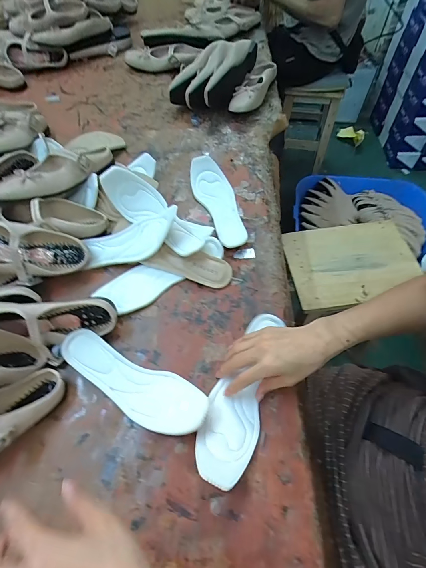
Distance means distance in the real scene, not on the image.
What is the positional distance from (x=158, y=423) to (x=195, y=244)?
291 mm

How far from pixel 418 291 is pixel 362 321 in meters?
0.087

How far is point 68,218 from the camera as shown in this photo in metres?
0.578

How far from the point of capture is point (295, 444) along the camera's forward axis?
0.392 m

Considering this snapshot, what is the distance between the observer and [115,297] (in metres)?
0.509

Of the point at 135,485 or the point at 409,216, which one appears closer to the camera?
the point at 135,485

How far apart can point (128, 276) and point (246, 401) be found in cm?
29.0

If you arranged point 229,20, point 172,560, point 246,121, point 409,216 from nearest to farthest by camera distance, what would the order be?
point 172,560, point 246,121, point 229,20, point 409,216

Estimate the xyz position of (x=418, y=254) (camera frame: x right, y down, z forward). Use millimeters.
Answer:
(836, -121, 1209)

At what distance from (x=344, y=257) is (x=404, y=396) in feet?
1.444

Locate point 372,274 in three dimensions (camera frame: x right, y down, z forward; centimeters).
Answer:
(40.5, -2.3, 75.7)

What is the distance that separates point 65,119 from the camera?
812mm

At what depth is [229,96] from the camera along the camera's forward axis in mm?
741

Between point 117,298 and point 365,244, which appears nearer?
point 117,298

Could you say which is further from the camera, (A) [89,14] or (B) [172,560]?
(A) [89,14]

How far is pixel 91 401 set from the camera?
0.430 m

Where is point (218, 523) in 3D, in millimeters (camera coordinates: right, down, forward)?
(7, 284, 353)

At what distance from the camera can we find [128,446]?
1.306ft

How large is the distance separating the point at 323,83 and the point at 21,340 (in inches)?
51.75

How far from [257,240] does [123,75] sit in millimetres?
761

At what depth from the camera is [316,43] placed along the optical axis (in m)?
1.017

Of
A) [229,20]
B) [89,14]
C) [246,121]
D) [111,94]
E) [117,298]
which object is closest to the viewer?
[117,298]

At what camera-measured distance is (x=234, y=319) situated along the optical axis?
489mm
